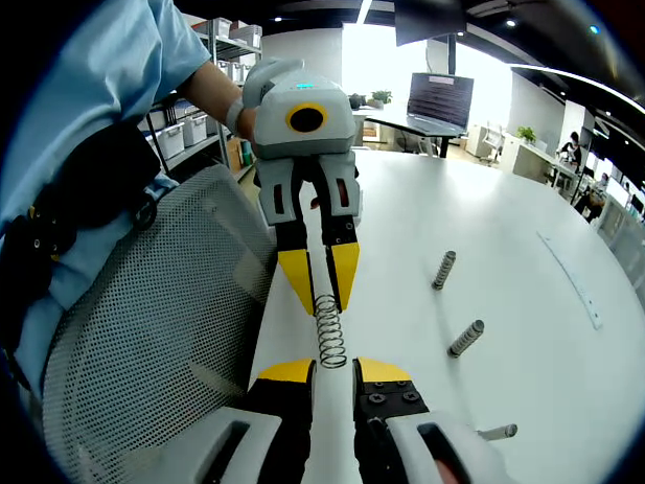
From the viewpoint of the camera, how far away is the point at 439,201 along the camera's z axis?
0.437 meters

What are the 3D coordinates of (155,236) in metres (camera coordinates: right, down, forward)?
(-0.171, -0.008, 0.180)

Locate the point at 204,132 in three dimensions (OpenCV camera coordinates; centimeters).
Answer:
(-109.1, -102.7, 166.2)

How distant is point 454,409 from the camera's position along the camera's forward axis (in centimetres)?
13.6

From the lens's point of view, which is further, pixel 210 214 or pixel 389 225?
pixel 389 225

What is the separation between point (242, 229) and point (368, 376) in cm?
26.7

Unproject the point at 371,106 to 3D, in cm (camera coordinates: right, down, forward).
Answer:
(70.1, -200.1, 275.6)

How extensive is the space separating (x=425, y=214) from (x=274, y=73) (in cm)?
36.0

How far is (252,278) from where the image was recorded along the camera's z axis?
29.9 centimetres

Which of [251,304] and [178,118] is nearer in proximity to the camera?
[251,304]

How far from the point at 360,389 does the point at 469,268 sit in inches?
11.36

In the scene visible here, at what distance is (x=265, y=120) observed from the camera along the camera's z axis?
0.436 feet

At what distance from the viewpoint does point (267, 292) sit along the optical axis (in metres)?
0.318

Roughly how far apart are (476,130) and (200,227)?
4.466 m

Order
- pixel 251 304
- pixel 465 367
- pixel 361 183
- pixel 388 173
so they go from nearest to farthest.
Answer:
pixel 465 367, pixel 251 304, pixel 361 183, pixel 388 173

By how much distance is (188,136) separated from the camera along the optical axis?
4.857 feet

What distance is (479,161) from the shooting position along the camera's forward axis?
3.128 meters

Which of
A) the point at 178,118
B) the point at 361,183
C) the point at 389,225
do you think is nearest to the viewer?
the point at 389,225

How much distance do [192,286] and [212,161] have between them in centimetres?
224.4

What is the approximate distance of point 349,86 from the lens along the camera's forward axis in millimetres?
3251

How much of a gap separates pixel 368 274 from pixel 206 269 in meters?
0.202

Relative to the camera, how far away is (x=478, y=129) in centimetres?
286.6

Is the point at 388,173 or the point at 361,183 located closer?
the point at 361,183
